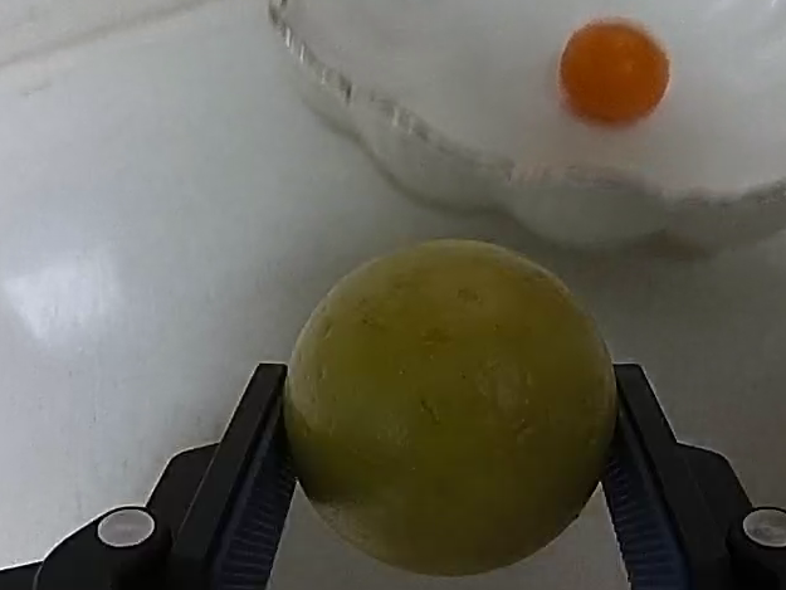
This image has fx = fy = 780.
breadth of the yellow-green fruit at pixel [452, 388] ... 1.7 in.
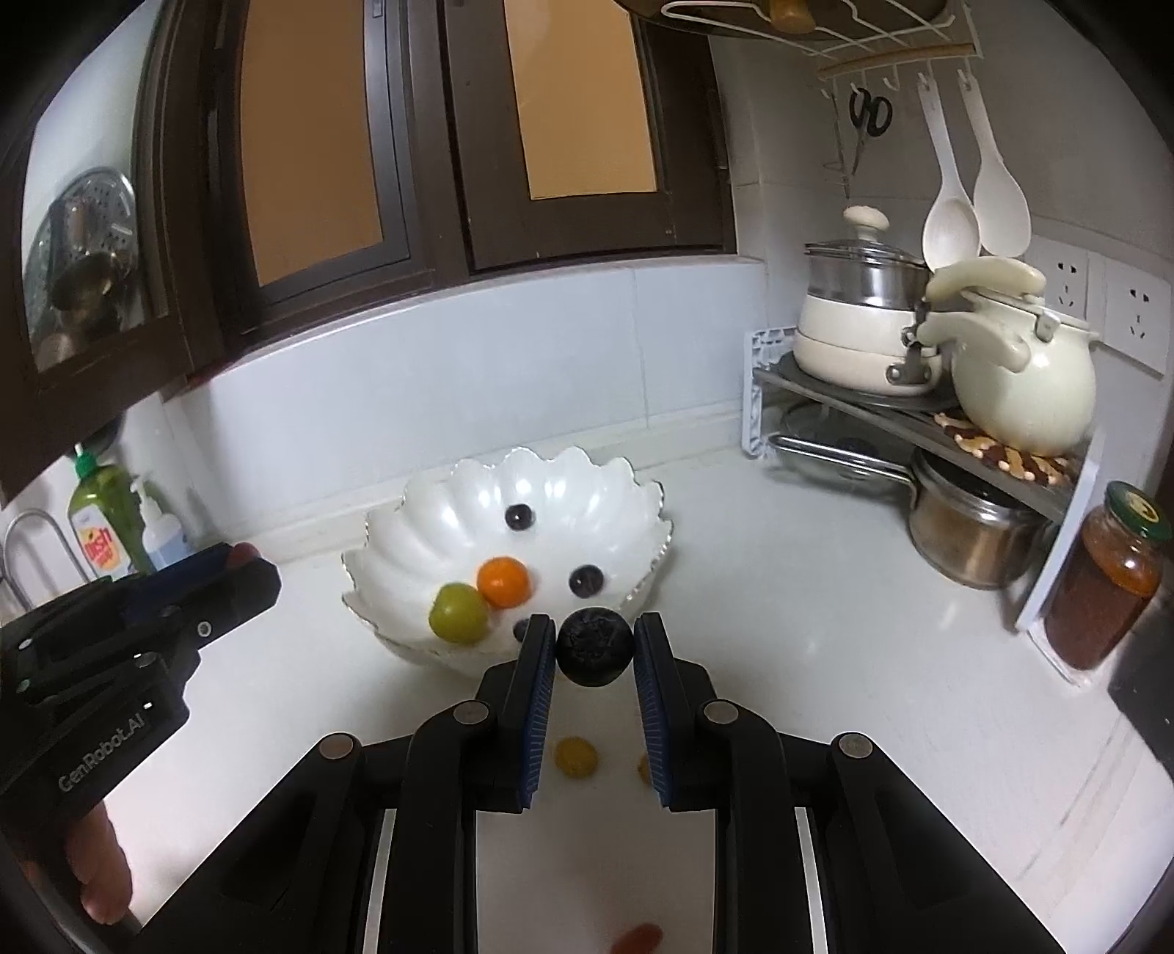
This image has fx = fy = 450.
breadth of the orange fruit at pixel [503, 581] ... 1.7 in.
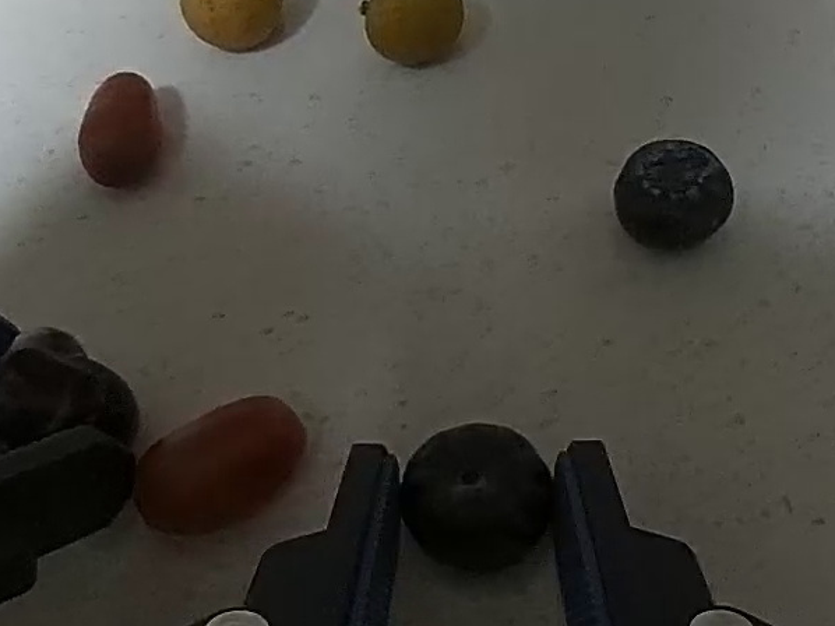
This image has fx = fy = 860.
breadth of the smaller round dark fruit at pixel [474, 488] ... 0.8 in.
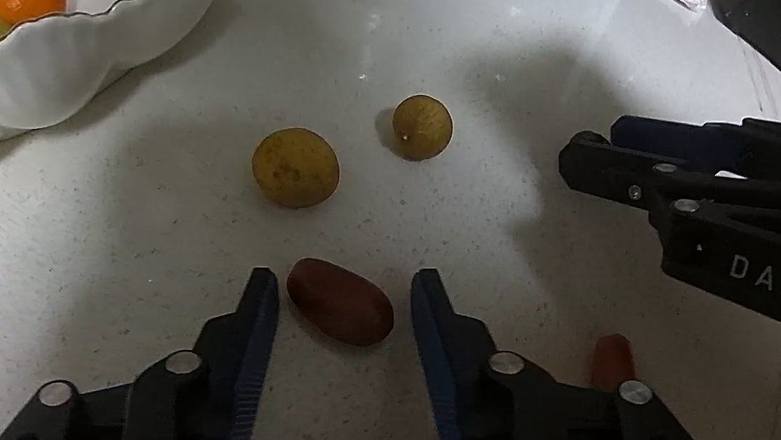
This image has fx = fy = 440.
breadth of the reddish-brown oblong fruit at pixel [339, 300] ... 0.7 in.
